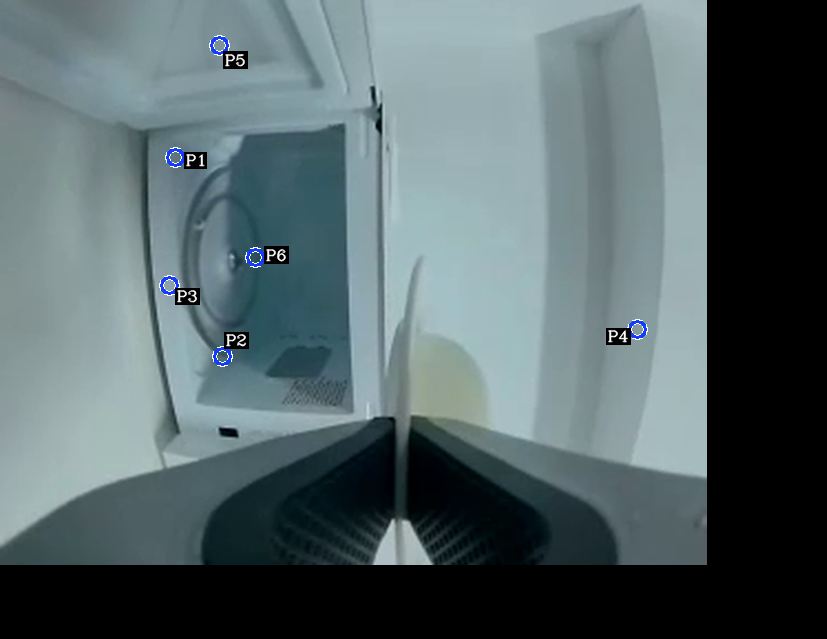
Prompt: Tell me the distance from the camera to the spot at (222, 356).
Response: The distance from the camera to the spot at (222, 356) is 15.9 in.

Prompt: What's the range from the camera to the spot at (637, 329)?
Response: The spot at (637, 329) lies at roughly 19.1 in from the camera.

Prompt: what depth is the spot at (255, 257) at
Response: From the lens, the spot at (255, 257) is about 19.9 in away.

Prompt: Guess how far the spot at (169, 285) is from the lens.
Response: The scene depth at the spot at (169, 285) is 12.8 in.

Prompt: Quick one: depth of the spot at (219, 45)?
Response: From the lens, the spot at (219, 45) is about 7.0 in away.

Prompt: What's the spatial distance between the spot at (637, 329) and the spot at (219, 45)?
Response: A string stretched from the spot at (637, 329) to the spot at (219, 45) would measure 28.6 in.

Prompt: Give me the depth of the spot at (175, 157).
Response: The z-distance from the camera to the spot at (175, 157) is 12.0 in.

